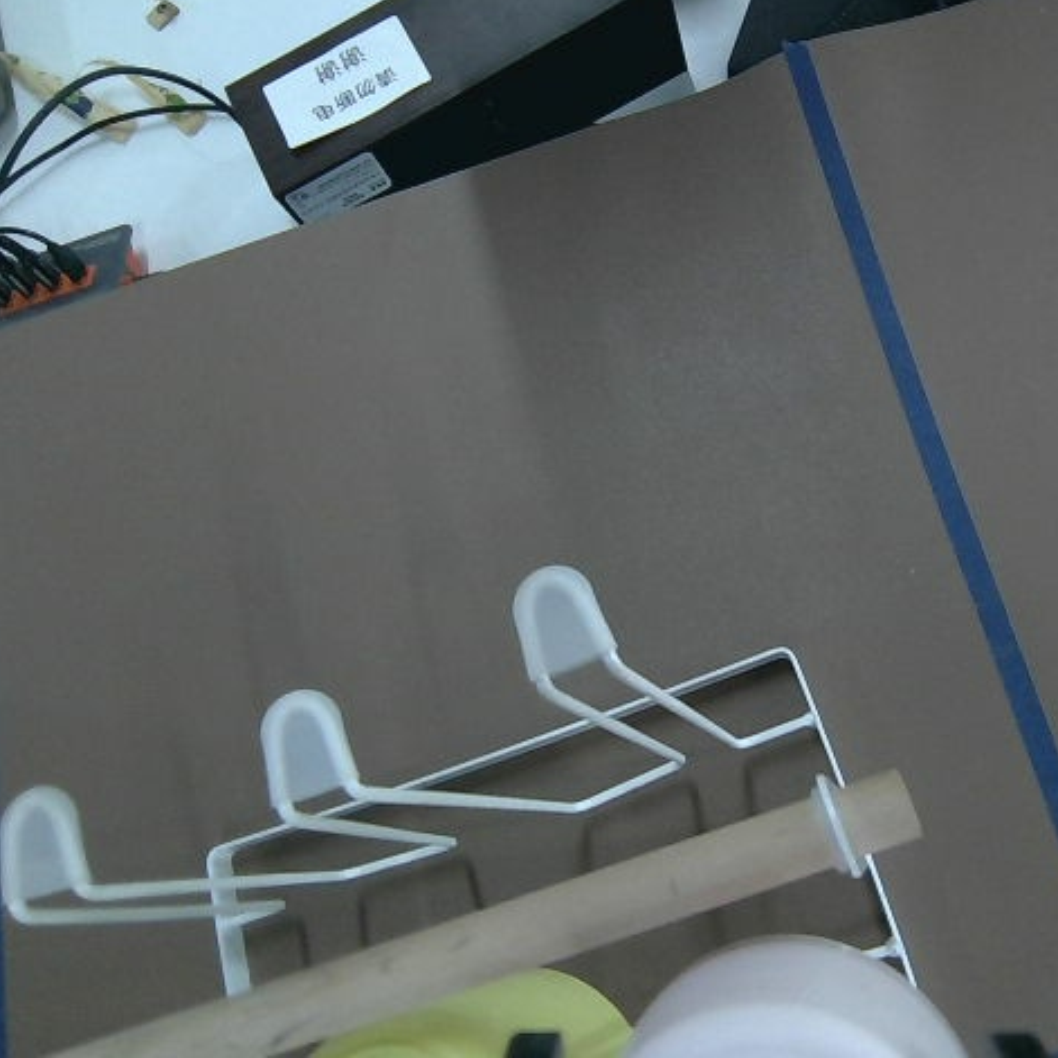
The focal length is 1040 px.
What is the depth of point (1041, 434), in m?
0.388
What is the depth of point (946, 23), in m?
0.441
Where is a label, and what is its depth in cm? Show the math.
Position in the image: (340, 86)
Edge pixels: (277, 122), (413, 48)
Size in pixels = √((413 - 277)² + (122 - 48)²) = 155 px
Real size ≈ 8.0 cm
Distance from the camera = focal length × real size / size in pixels = 1040 × 8.0 / 155 = 53.7 cm
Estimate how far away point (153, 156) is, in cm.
62.8
